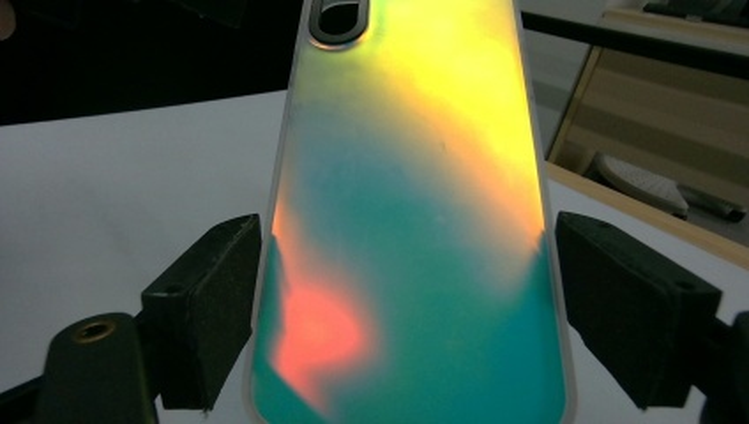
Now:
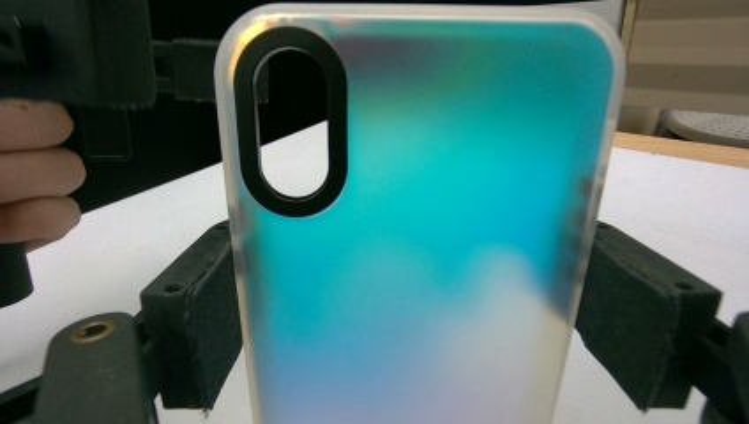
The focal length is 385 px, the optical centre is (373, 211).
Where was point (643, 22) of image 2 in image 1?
[603, 69]
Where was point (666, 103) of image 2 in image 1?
[602, 147]
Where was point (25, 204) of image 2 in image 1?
out of view
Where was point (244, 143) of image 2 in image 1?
moved
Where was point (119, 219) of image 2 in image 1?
[49, 142]
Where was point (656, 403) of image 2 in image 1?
on the gripper
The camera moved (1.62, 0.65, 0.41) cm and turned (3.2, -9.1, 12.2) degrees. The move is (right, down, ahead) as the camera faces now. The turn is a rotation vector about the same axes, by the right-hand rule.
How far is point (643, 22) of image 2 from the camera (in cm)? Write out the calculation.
Match in image 1: (603, 69)
Lens distortion: small
Corrected for the turn = (603, 69) rotated by (-3.2, 9.1, -12.2) degrees = (650, 23)
Shift in x = 650 - 643 = 7 px, too small to triangulate
Estimated depth ≈ 114.4 cm
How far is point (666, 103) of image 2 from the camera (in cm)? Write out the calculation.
Match in image 1: (602, 147)
Lens distortion: small
Corrected for the turn = (602, 147) rotated by (-3.2, 9.1, -12.2) degrees = (671, 104)
Shift in x = 671 - 666 = 5 px, too small to triangulate
Estimated depth ≈ 119.8 cm
